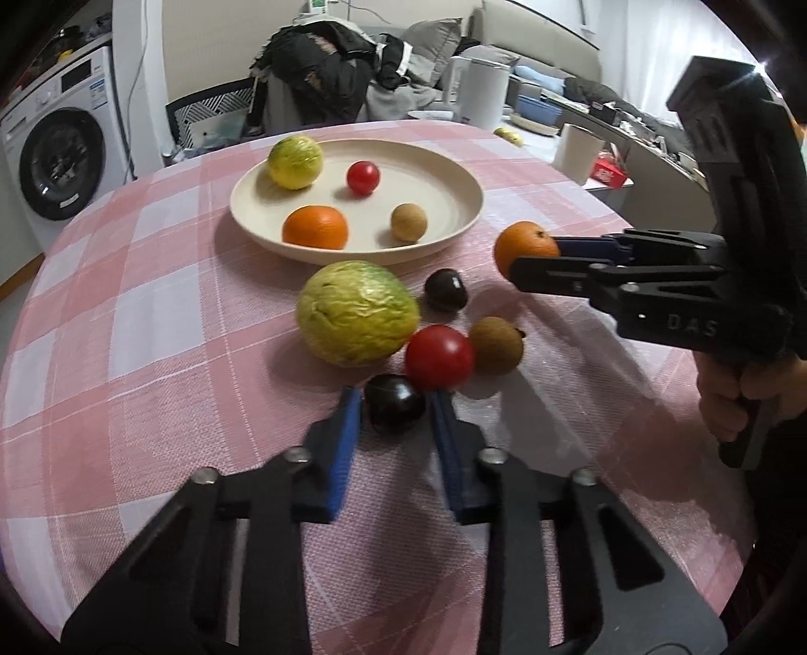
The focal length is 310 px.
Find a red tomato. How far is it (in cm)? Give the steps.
Location: (438, 357)
Edge pixels: (405, 357), (474, 357)
Size in the image = 474 - 405 = 69 px
Physical size ≈ 3.0 cm
Distance from the camera = focal length * physical size / size in the image = 310 * 3.0 / 69 = 13.5 cm
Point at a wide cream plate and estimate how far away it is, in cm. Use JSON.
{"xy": [421, 176], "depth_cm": 27.8}
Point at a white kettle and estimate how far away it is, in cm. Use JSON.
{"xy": [483, 80], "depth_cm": 62.9}
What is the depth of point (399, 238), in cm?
20.4
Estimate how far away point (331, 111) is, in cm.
86.9
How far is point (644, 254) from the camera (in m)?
0.142
